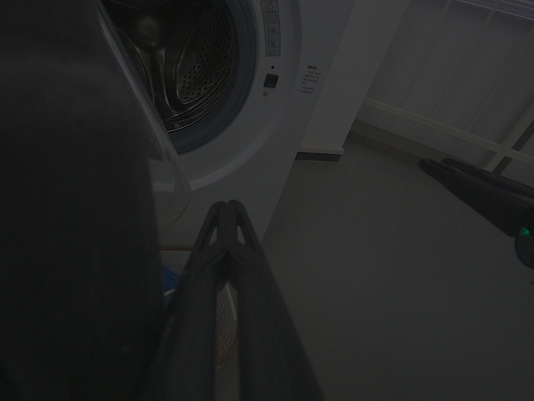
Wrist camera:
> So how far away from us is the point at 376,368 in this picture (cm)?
about 63.2 cm
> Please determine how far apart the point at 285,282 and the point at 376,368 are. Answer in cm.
about 26.7 cm
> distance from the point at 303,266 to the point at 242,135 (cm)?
about 44.7 cm
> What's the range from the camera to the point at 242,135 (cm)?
about 52.6 cm
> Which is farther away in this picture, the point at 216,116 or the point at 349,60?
the point at 349,60
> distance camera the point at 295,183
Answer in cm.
about 114.5 cm
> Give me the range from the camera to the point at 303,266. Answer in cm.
about 80.5 cm
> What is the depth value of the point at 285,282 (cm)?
about 74.0 cm
